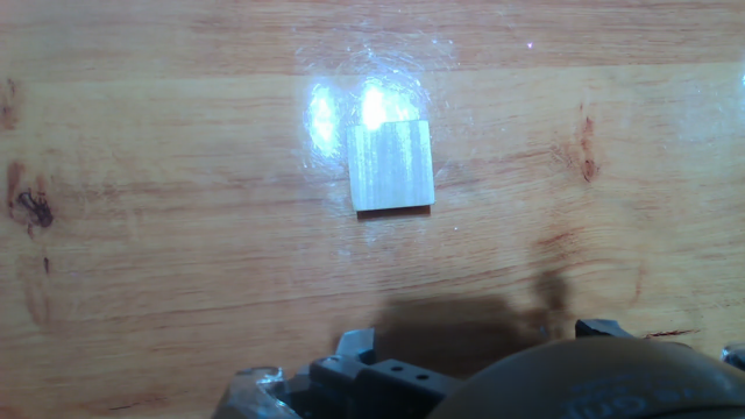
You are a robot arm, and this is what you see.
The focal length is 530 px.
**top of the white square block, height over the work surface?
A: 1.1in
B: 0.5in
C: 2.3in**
C: 2.3in

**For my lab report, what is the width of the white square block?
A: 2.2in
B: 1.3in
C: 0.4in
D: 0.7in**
A: 2.2in

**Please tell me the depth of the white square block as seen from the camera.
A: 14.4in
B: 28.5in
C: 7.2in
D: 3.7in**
A: 14.4in

